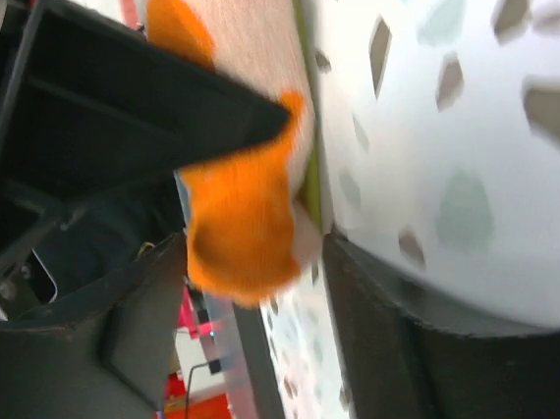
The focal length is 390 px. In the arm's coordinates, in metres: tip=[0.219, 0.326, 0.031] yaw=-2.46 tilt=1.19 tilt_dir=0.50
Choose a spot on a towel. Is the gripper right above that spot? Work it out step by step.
Towel: at (221, 14)
Where the gripper would land: (254, 243)
Error right in the image ~ -0.022 m
Error up in the image ~ 0.078 m
Image right, in the arm's axes = (cos(yaw), sin(yaw)) = (cos(-2.46), sin(-2.46)) = (-0.777, -0.630)
Image up, in the arm's axes = (-sin(yaw), cos(yaw)) = (0.630, -0.777)
Move = error right * image right + error up * image up = -0.022 * (-0.777, -0.630) + 0.078 * (0.630, -0.777) = (0.066, -0.047) m
New position = tip + move = (0.219, 0.326) + (0.066, -0.047) = (0.285, 0.279) m
Distance to move = sqrt(0.066**2 + (-0.047)**2) = 0.081 m
Lined up (within 0.02 m)? 0.081 >= 0.02, so no
